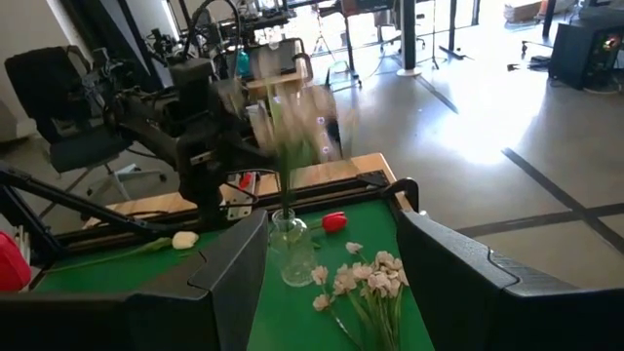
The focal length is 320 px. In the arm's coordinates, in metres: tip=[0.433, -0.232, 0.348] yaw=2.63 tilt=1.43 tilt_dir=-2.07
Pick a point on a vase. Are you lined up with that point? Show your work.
Vase: at (291, 238)
Going straight down, the gripper lands: below the image
Offset right in the image ≈ -0.073 m
Offset up in the image ≈ 0.280 m
Image right, in the arm's axes = (cos(yaw), sin(yaw)) = (cos(2.63), sin(2.63)) = (-0.872, 0.490)
Image up, in the arm's axes = (-sin(yaw), cos(yaw)) = (-0.490, -0.872)
Move = offset right · image right + offset up · image up = -0.073 · (-0.872, 0.490) + 0.280 · (-0.490, -0.872) = (-0.074, -0.280) m
Target = tip + move = (0.433, -0.232) + (-0.074, -0.280) = (0.359, -0.512) m
Length of the move = √((-0.074)² + (-0.280)²) = 0.290 m
Lined up (within 0.02 m)? 0.290 ≥ 0.02, so no
